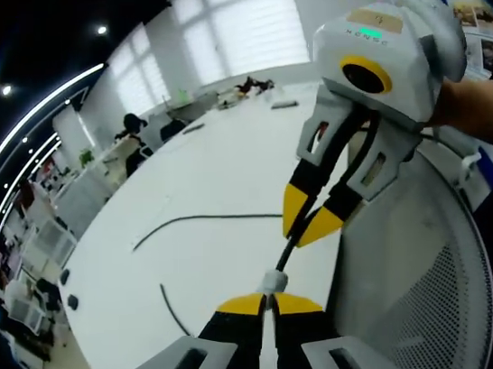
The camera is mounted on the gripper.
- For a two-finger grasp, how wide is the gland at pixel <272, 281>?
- roughly 15 mm
